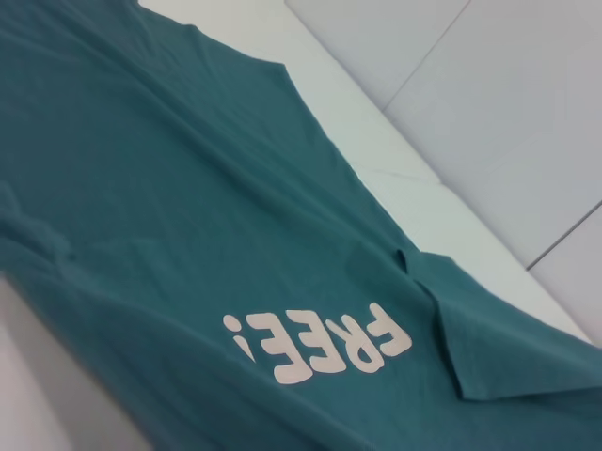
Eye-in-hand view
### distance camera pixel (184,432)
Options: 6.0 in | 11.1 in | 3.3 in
11.1 in

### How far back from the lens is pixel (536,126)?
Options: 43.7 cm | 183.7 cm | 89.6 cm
89.6 cm

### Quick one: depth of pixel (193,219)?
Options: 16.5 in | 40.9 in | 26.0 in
16.5 in

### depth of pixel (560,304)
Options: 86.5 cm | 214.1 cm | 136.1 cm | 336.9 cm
86.5 cm

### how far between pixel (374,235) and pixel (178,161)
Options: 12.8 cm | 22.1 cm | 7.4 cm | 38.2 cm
22.1 cm

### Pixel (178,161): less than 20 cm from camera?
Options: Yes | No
No

